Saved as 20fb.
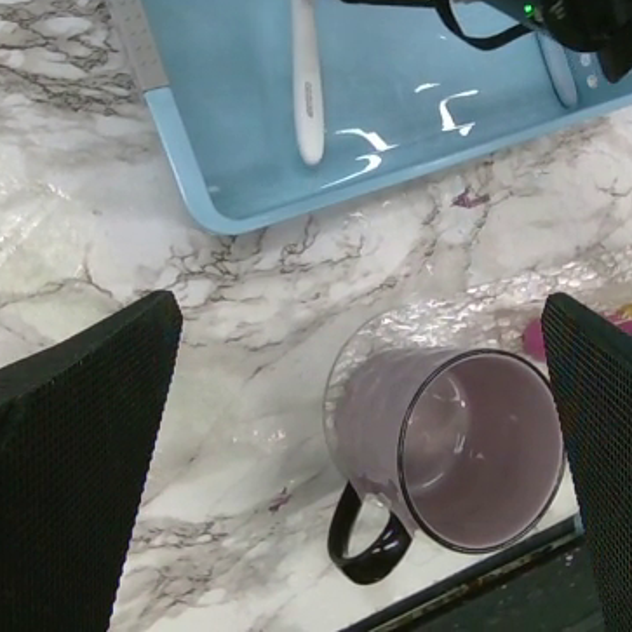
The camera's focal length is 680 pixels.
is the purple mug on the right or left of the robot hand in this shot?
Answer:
Right
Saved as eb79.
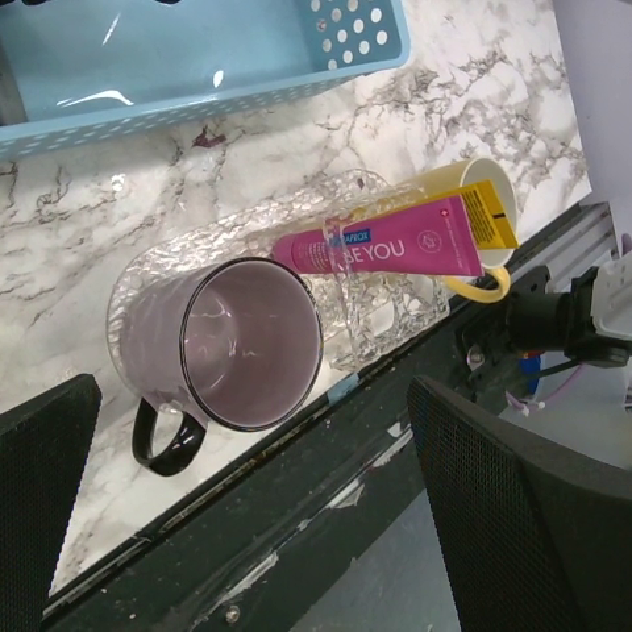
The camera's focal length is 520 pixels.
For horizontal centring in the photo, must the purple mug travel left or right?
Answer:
Right
